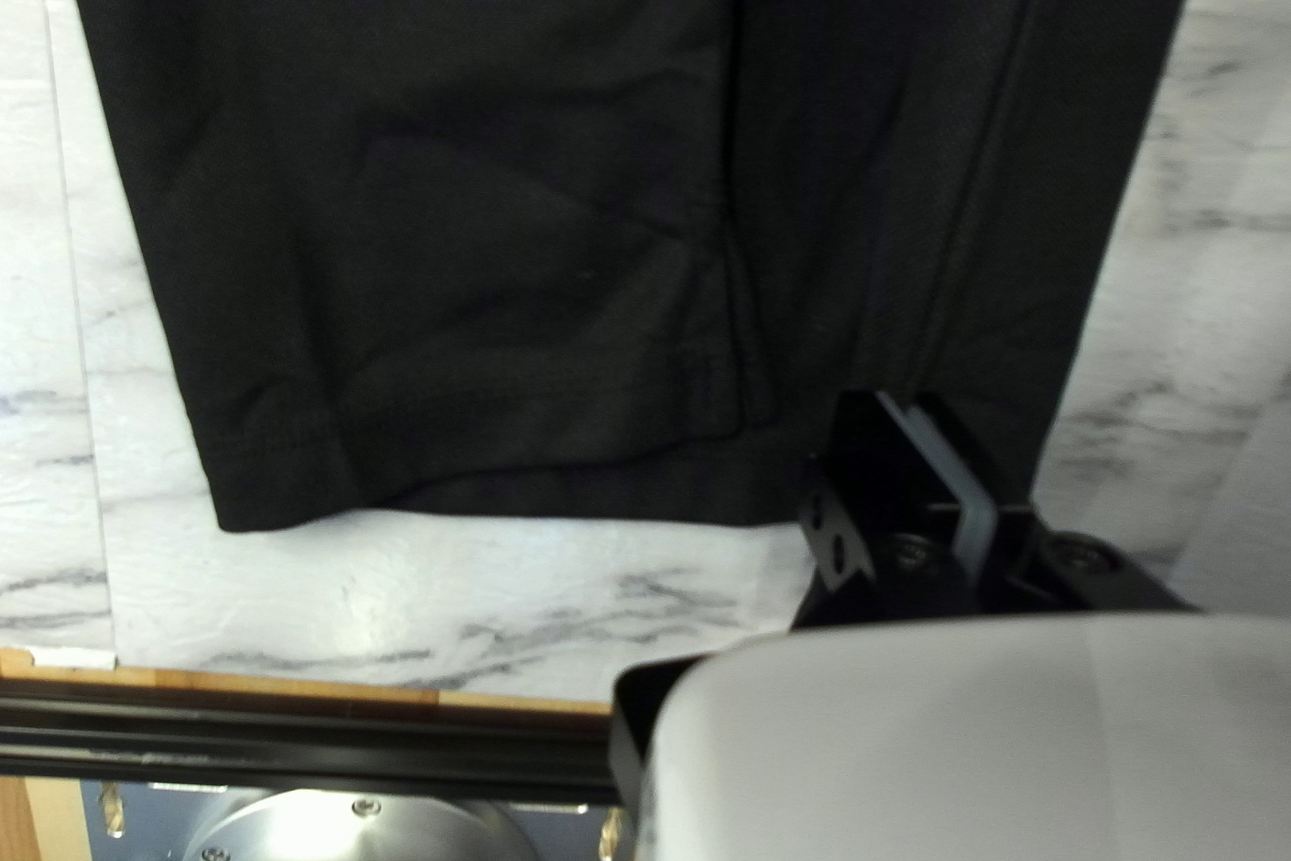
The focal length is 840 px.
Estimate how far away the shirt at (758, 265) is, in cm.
19.3
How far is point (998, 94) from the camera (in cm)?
17.5
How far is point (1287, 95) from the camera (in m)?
0.189
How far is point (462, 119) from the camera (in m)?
0.181
